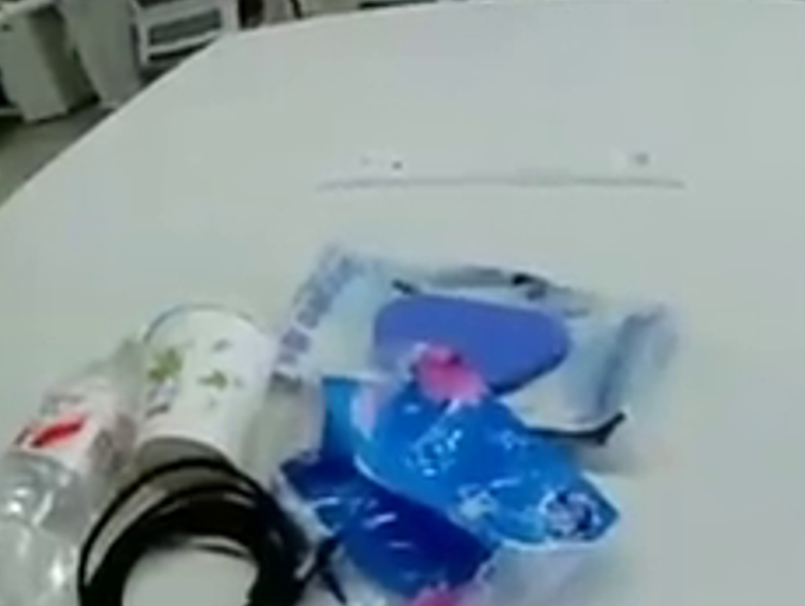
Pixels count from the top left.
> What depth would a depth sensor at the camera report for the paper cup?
Around 35.1 cm.
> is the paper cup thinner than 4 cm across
Nope.
